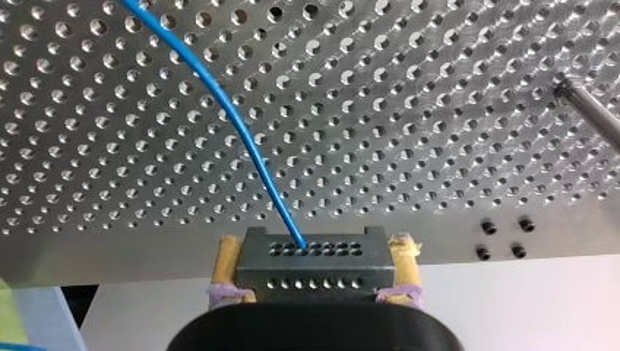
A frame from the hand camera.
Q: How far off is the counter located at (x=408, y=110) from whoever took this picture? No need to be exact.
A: 11 inches
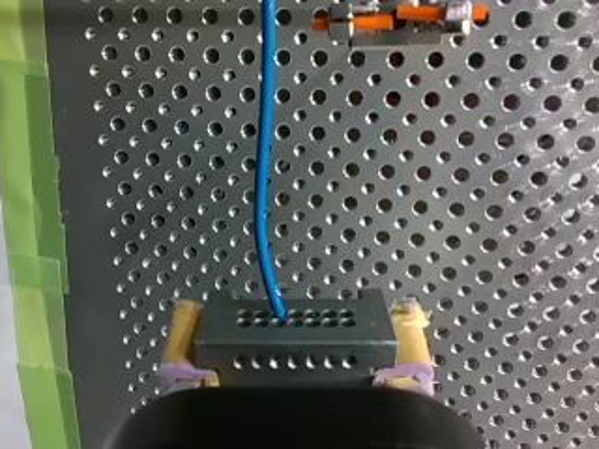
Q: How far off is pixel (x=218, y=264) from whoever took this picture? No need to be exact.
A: 14 inches
